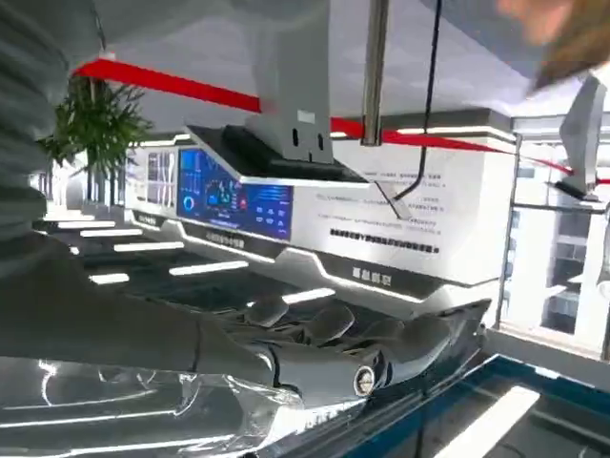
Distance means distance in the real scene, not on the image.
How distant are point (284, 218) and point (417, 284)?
2.742m

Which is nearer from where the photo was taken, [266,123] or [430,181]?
[266,123]

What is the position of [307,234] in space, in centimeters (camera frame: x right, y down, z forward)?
(4.9, 8.6, 667.9)

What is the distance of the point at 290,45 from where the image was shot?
110.0cm

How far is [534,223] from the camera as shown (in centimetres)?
546.0

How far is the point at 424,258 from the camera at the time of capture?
17.046ft

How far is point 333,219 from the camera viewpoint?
247.81 inches

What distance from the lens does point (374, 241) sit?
5.744 meters

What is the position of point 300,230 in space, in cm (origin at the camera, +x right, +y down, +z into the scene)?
(-6.0, 2.4, 676.9)

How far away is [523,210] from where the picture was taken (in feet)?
18.223

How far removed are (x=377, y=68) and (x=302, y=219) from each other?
5401 mm

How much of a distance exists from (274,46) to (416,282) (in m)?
4.615

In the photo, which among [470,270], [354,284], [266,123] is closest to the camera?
[266,123]

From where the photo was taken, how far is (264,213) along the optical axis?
7378 mm

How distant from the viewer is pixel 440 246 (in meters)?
5.058

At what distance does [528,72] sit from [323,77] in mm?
2831

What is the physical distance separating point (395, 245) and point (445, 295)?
930mm

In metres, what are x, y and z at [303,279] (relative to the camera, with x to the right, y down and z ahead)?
(-0.013, 0.823, 6.794)

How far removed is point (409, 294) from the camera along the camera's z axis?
534.1 cm

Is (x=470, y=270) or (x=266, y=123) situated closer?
(x=266, y=123)

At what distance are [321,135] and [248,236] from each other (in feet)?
21.494

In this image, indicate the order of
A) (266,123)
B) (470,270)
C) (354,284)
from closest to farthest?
1. (266,123)
2. (470,270)
3. (354,284)
